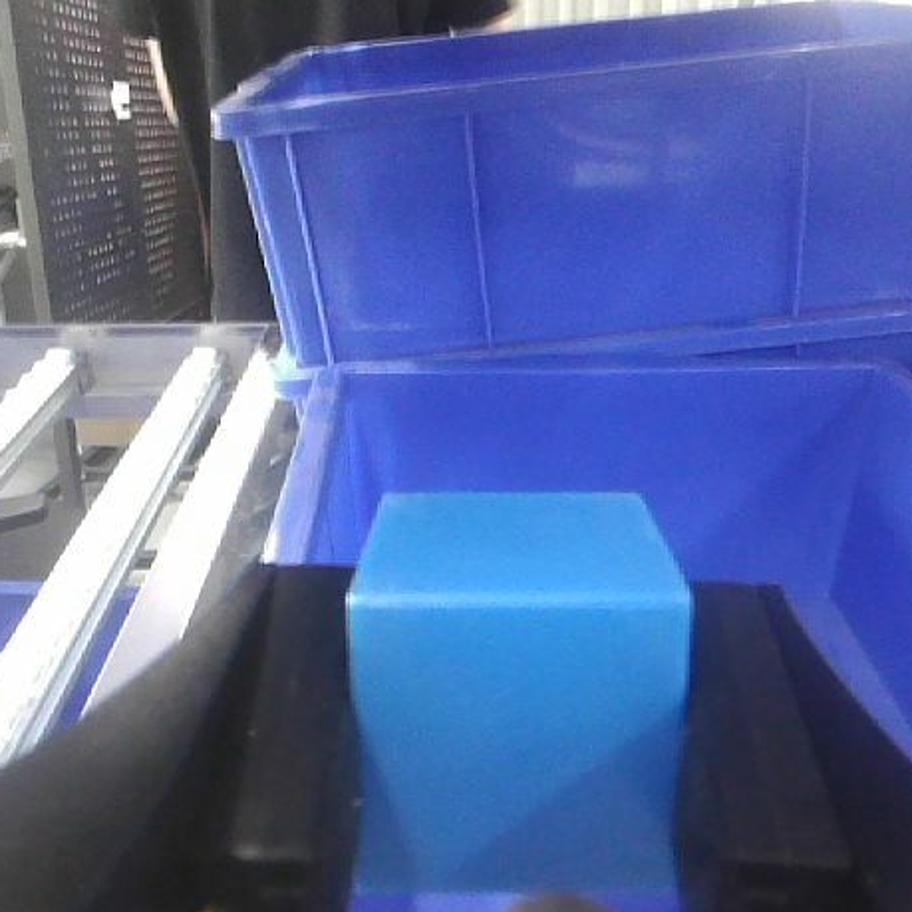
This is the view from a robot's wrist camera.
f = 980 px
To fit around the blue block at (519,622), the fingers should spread 3.4cm.
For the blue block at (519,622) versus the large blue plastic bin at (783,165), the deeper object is the large blue plastic bin.
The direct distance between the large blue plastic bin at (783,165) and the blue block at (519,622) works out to 50.4cm.
